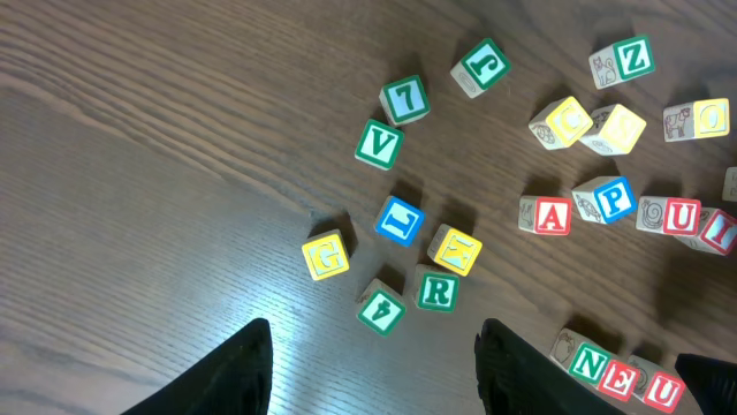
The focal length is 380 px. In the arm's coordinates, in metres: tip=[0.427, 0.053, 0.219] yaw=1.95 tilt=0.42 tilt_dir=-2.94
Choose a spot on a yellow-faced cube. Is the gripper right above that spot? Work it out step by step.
Yellow-faced cube: pixel (324, 248)
Going straight down, the gripper lands at: (348, 234)
Gap right in the image: about -0.019 m
Gap up in the image: about -0.007 m
Image right, in the arm's axes = (cos(yaw), sin(yaw)) = (cos(1.95), sin(1.95)) = (-0.370, 0.929)
Image up, in the arm's axes = (-sin(yaw), cos(yaw)) = (-0.929, -0.370)
Move = gap right * image right + gap up * image up = -0.019 * (-0.370, 0.929) + (-0.007) * (-0.929, -0.370) = (0.014, -0.015) m
Target = tip + move = (0.427, 0.053) + (0.014, -0.015) = (0.441, 0.038) m
Distance to move = sqrt(0.014^2 + (-0.015)^2) = 0.021 m
Lined up (within 0.02 m)? 0.021 >= 0.02, so no
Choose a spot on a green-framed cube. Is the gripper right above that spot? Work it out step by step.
Green-framed cube: pixel (403, 97)
Going straight down, the gripper lands at: (348, 234)
Gap right in the image: about 0.040 m
Gap up in the image: about 0.109 m
Image right, in the arm's axes = (cos(yaw), sin(yaw)) = (cos(1.95), sin(1.95)) = (-0.370, 0.929)
Image up, in the arm's axes = (-sin(yaw), cos(yaw)) = (-0.929, -0.370)
Move = gap right * image right + gap up * image up = 0.040 * (-0.370, 0.929) + 0.109 * (-0.929, -0.370) = (-0.116, -0.003) m
Target = tip + move = (0.427, 0.053) + (-0.116, -0.003) = (0.311, 0.050) m
Distance to move = sqrt((-0.116)^2 + (-0.003)^2) = 0.116 m
Lined up (within 0.02 m)? 0.116 >= 0.02, so no
